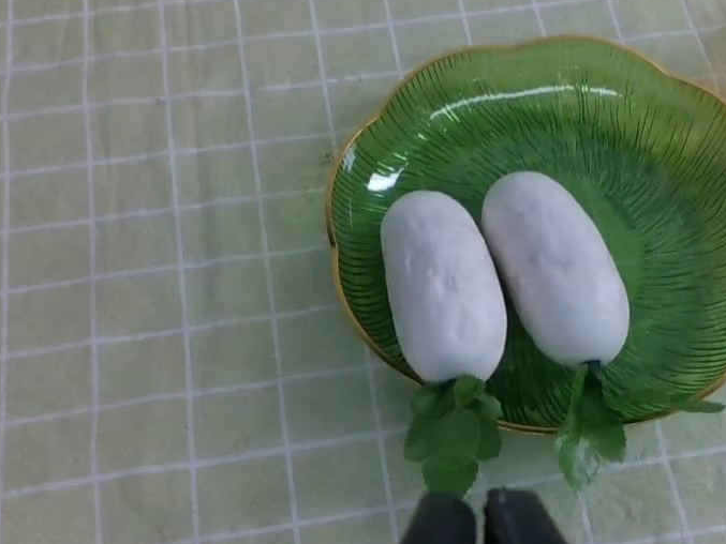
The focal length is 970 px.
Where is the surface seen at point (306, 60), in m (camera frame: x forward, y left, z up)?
(0.618, 0.035, 0.132)

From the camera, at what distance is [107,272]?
1.821 ft

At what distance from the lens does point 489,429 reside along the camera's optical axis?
454mm

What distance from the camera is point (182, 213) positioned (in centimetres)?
57.1

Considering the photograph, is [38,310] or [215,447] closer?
[215,447]

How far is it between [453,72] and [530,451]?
0.219 meters

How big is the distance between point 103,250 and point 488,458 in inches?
9.87

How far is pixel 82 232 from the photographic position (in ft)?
1.868

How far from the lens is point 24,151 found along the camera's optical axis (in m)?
0.600

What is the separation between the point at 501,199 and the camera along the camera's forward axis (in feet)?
1.667

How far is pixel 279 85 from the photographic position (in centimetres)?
61.0

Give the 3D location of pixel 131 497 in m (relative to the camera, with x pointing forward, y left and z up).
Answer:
(0.491, 0.114, -0.112)

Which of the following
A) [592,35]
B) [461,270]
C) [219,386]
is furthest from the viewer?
[592,35]

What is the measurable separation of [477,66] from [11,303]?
0.289 meters

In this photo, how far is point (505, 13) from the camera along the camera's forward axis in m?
0.625

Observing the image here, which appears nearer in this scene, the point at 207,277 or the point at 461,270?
the point at 461,270

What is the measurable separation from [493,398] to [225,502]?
14.4 cm

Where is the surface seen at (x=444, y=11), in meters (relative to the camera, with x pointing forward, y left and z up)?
(0.628, -0.053, 0.167)

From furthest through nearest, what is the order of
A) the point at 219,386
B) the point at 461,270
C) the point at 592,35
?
the point at 592,35 > the point at 219,386 > the point at 461,270

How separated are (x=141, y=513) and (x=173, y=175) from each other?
0.201 m

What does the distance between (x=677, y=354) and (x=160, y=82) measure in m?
0.350

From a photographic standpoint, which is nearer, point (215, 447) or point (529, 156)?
point (215, 447)

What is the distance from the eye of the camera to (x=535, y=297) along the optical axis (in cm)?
47.2
